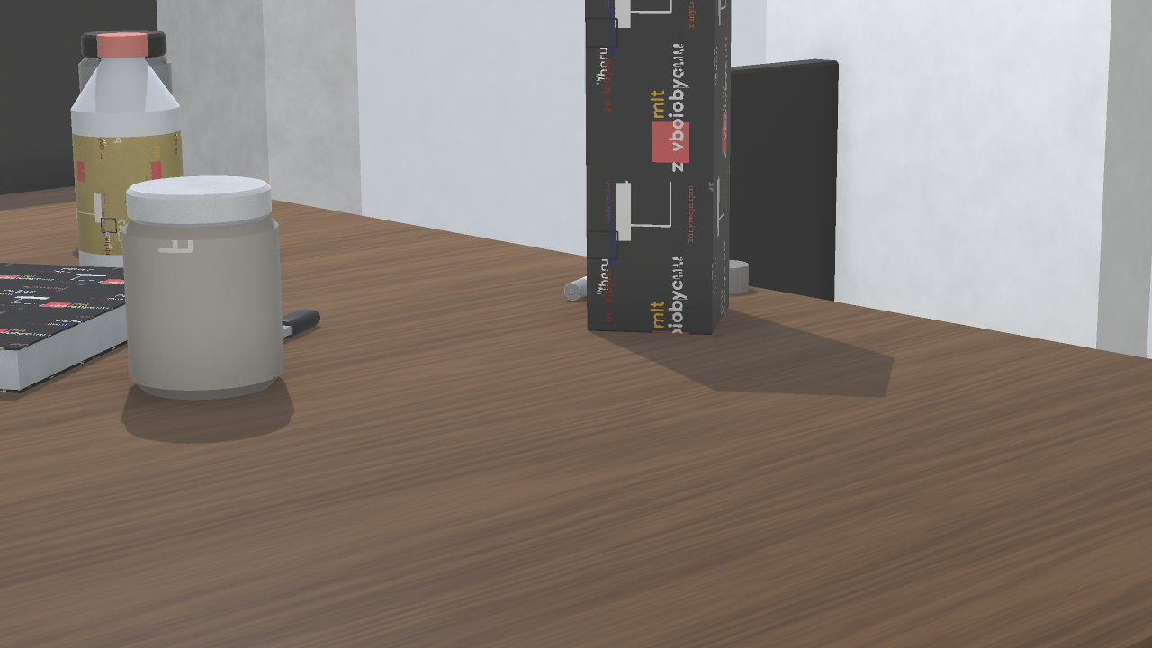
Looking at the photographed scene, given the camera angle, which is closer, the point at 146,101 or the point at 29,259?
the point at 146,101

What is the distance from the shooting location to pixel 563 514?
79.7 centimetres

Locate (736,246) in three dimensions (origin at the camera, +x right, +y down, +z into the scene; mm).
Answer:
(200, -97, 2618)

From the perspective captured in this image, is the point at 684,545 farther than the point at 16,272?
No

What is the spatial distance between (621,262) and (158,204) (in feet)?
0.862

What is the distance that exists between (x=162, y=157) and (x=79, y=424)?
0.368 m

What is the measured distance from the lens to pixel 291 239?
4.635 ft

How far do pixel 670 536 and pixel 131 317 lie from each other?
1.084 feet

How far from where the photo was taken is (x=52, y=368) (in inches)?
40.36

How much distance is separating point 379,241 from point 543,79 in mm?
3409

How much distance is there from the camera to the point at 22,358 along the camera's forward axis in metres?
0.996

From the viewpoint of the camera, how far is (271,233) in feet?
3.220

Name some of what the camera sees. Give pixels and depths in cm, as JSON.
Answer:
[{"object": "jar", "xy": [202, 287], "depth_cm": 96.1}]

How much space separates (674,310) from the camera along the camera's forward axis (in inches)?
43.66

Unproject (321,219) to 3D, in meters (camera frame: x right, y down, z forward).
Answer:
(-0.181, -0.075, 1.498)

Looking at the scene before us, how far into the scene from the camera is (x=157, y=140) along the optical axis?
1.267m

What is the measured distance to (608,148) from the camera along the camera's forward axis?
1098 mm

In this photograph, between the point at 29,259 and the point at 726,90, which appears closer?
the point at 726,90
